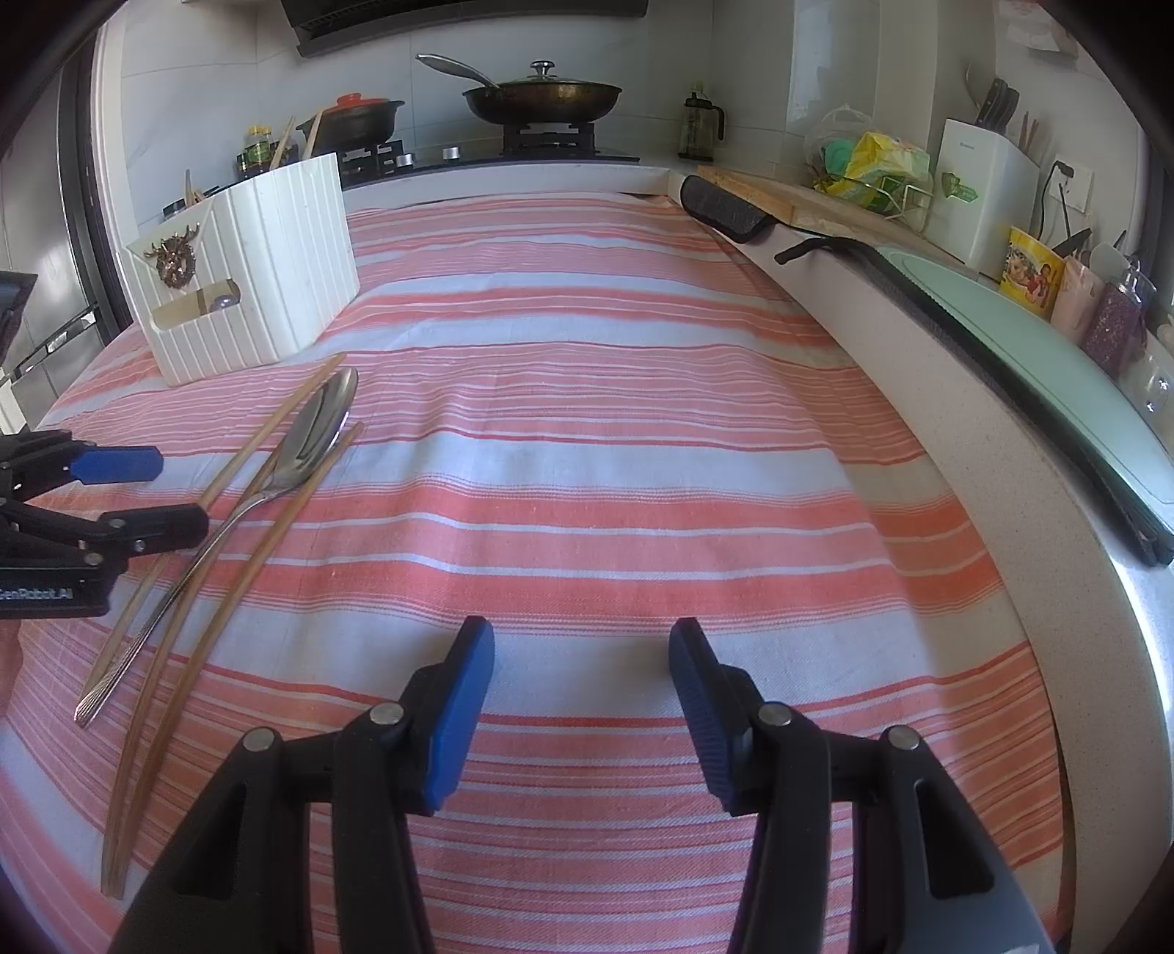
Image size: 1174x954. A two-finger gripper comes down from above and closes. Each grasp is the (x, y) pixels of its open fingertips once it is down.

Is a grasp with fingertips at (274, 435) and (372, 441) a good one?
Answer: Yes

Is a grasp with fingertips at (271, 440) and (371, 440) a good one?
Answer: Yes

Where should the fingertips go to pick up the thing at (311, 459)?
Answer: [[280, 434], [361, 443]]

